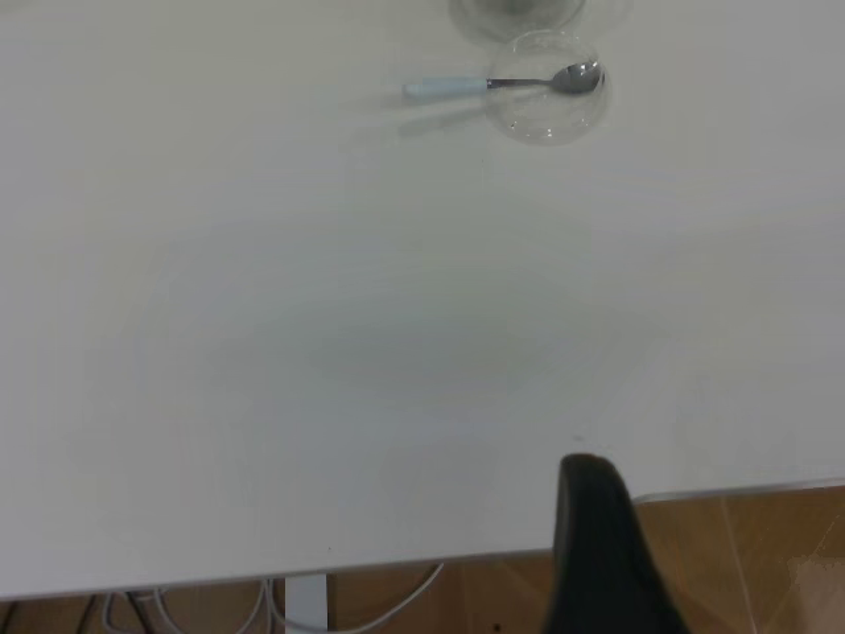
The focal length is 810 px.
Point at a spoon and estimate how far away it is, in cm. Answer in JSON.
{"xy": [578, 78], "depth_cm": 57.9}
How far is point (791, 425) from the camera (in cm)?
46.4
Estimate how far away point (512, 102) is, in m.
0.576
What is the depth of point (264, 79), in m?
0.595
